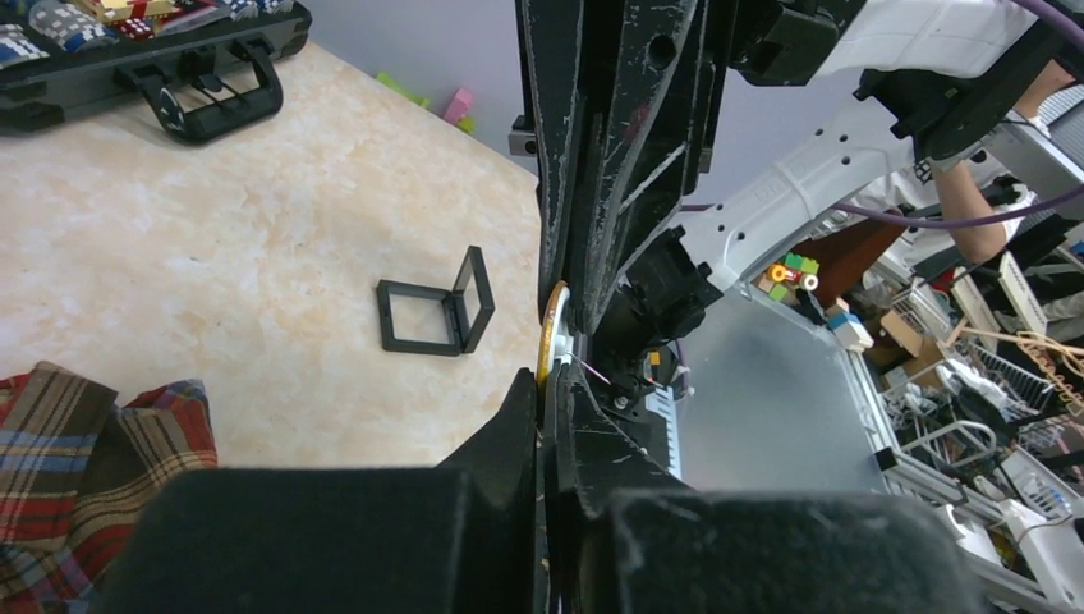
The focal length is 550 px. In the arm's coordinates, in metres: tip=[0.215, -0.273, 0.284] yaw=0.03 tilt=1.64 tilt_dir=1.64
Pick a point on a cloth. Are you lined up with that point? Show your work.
Cloth: pixel (92, 453)
Spot straight below the gripper: below the picture
Error right in the picture ≈ -0.141 m
Error up in the picture ≈ 0.051 m
Picture right, in the arm's axes = (cos(yaw), sin(yaw)) = (cos(0.03), sin(0.03)) = (1.000, 0.030)
Picture up, in the arm's axes = (-sin(yaw), cos(yaw)) = (-0.030, 1.000)
Move = error right × picture right + error up × picture up = -0.141 × (1.000, 0.030) + 0.051 × (-0.030, 1.000) = (-0.143, 0.047) m
Target = tip + move = (0.215, -0.273) + (-0.143, 0.047) = (0.072, -0.226) m
Length of the move = √((-0.143)² + 0.047²) = 0.151 m
Lined up (within 0.02 m)? 0.151 ≥ 0.02, so no
